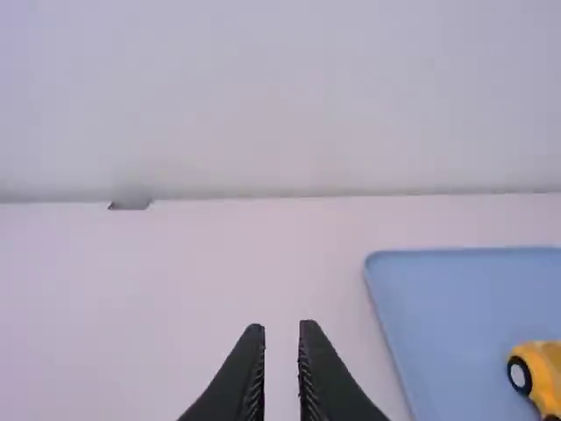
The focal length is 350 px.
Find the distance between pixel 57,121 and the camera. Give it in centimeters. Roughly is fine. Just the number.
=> 54
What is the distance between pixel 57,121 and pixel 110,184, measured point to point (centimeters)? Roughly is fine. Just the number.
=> 12
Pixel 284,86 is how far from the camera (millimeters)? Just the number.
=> 516
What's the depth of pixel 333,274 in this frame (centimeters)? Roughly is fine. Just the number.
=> 41
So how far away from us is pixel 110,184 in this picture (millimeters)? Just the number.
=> 593
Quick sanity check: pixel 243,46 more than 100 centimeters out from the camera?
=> No.
